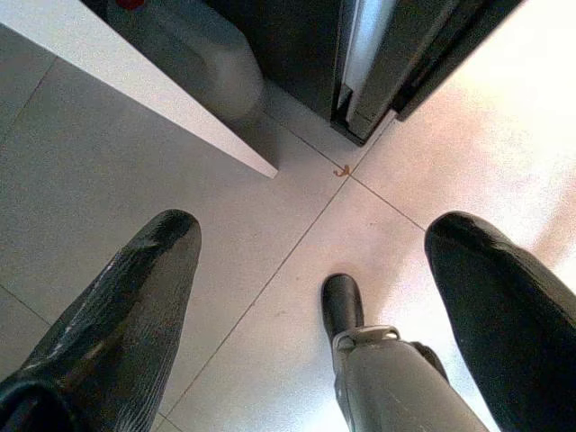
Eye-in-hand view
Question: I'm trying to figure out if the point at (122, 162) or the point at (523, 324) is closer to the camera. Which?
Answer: point at (523, 324)

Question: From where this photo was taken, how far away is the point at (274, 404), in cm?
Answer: 64.4

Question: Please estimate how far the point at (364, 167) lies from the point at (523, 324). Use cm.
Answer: 58.0

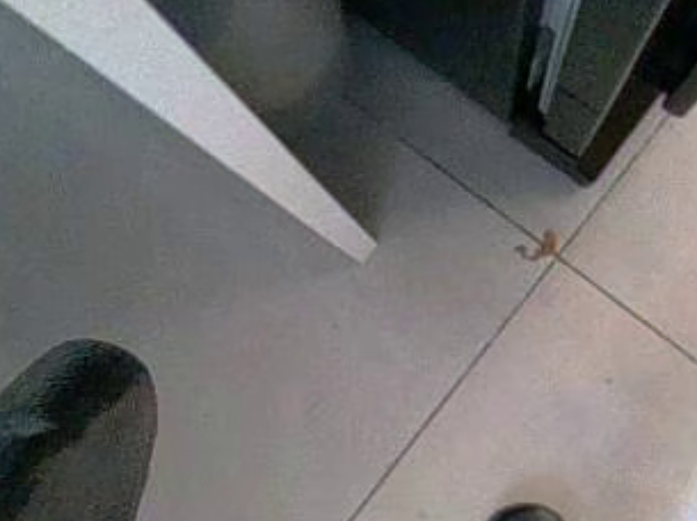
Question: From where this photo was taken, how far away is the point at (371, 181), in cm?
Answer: 65.5

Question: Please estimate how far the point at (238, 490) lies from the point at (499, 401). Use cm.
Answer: 19.2

